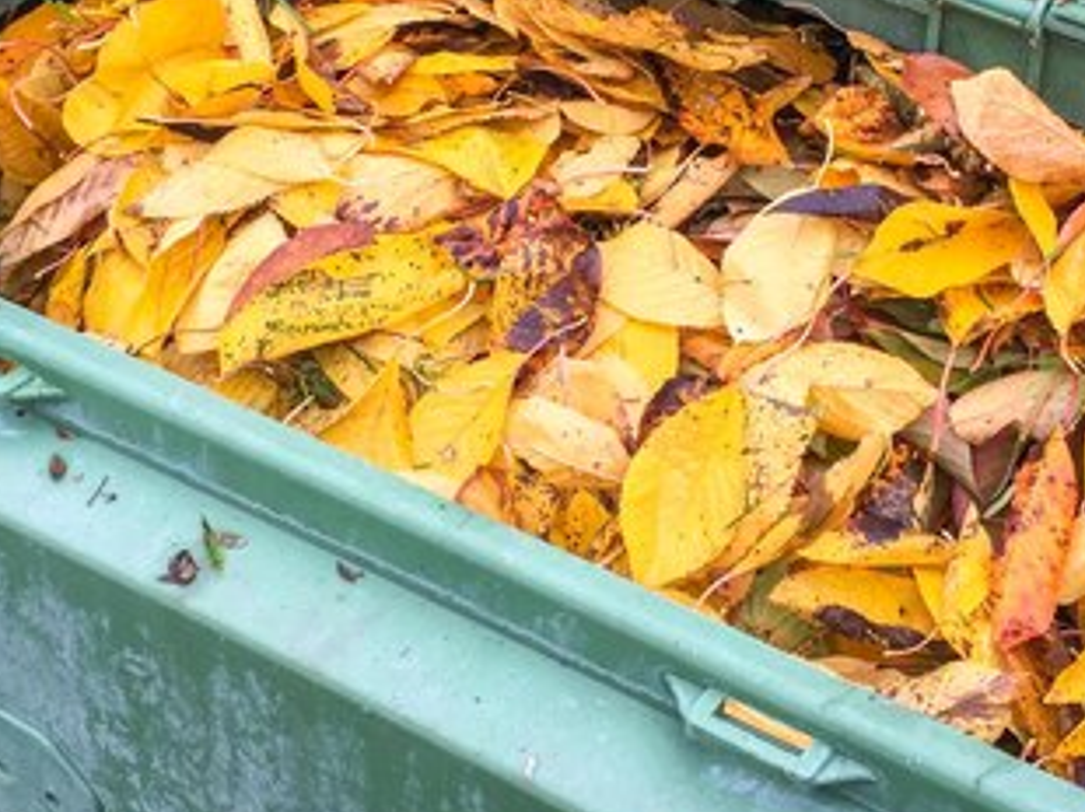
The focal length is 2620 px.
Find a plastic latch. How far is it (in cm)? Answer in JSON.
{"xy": [764, 736], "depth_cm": 85.5}
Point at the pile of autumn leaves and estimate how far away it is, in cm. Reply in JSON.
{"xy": [733, 316], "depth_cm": 105.2}
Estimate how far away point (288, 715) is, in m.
0.938
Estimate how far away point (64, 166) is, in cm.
115.0
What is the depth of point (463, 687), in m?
0.901
